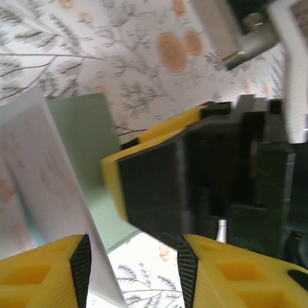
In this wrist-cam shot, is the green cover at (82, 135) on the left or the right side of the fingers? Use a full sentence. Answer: From the hand's current position, the green cover at (82, 135) is to the left.
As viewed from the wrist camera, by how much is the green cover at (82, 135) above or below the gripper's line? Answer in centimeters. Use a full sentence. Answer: In the gripper frame, the vertical correction needed to align with the green cover at (82, 135) is 1.2 cm up.
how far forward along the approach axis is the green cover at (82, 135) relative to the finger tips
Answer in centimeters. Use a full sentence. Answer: The forward offset of the green cover at (82, 135) from the gripper's fingertips along the approach axis is 8.4 cm.
